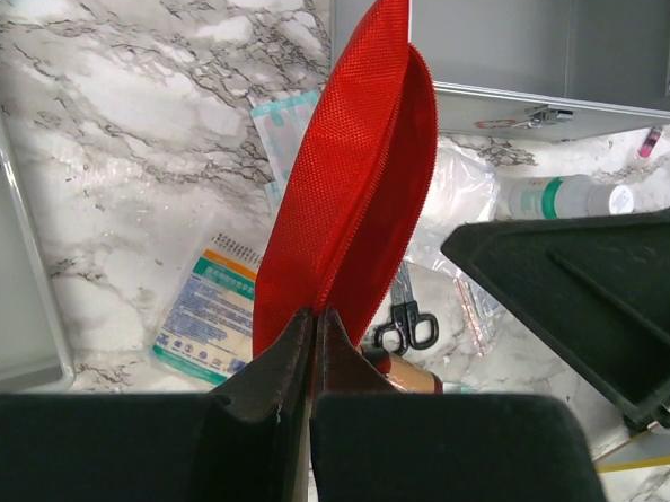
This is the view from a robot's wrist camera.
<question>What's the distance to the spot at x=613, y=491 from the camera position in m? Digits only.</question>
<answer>0.518</answer>
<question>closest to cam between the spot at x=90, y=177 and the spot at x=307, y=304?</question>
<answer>spot at x=307, y=304</answer>
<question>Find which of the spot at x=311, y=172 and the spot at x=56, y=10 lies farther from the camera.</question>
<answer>spot at x=56, y=10</answer>
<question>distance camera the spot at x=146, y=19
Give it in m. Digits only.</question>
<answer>0.308</answer>
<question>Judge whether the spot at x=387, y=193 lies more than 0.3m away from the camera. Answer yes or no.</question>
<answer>No.</answer>
